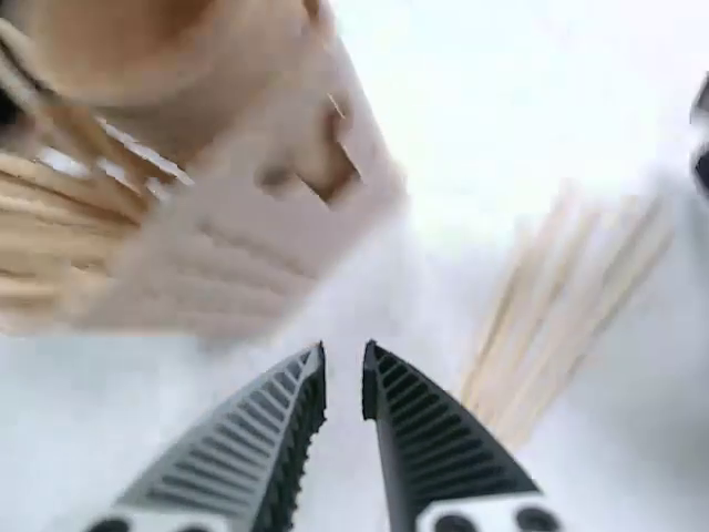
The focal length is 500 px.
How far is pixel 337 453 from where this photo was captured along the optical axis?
281 millimetres

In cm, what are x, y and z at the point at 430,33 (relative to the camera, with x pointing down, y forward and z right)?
(-13.7, 30.7, 5.3)

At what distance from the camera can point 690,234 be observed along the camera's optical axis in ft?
0.833

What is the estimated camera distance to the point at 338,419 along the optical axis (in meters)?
0.283

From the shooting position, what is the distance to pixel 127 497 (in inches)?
3.05

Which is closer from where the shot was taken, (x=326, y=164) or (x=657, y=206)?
(x=326, y=164)

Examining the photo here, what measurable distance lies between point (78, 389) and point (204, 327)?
14.5cm

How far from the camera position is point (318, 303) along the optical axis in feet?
0.972

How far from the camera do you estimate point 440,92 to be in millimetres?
299

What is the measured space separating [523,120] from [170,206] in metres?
0.206

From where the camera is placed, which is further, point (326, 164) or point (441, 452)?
point (326, 164)

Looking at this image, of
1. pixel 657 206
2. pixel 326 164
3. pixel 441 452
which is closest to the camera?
pixel 441 452

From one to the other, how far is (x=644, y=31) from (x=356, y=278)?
209 mm

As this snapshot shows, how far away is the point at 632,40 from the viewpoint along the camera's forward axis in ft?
0.910

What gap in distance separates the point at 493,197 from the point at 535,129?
0.045 meters

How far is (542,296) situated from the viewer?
26.6 cm

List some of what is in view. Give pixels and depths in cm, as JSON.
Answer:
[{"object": "basket", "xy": [223, 255], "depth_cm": 20.9}]

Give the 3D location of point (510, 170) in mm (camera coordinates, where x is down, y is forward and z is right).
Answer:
(-50, 280, 93)
